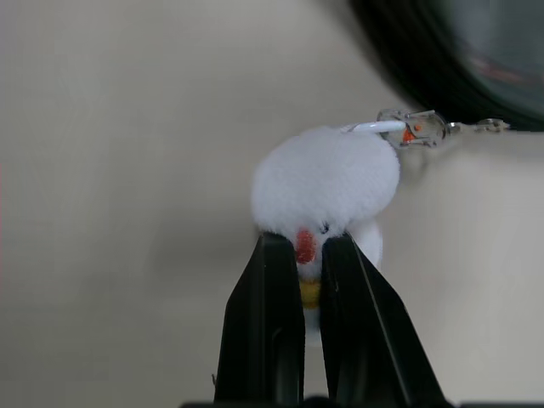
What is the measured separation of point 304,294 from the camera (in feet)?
0.263

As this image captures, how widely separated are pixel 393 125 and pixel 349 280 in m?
0.056

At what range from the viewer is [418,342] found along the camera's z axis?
61 mm

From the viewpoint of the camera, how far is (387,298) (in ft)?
0.222

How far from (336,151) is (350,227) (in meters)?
0.021

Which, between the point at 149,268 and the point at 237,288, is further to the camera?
the point at 149,268

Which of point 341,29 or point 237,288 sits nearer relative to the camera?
point 237,288

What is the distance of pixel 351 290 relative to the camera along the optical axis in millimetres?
68

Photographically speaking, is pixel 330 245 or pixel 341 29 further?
pixel 341 29

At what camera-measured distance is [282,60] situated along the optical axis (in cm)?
9.9

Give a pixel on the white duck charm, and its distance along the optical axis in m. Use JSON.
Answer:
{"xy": [327, 179], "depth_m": 0.087}

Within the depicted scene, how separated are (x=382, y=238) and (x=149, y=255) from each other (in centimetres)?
7.1

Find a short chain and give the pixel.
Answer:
(407, 129)

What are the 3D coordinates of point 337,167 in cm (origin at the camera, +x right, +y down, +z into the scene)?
(1.8, -1.0, 8.8)

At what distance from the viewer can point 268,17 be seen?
99 millimetres

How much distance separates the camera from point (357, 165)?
0.292 feet

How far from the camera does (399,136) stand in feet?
0.346

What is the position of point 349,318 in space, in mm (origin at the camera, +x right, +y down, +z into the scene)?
(15, 21, 63)

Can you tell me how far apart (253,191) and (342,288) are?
39mm
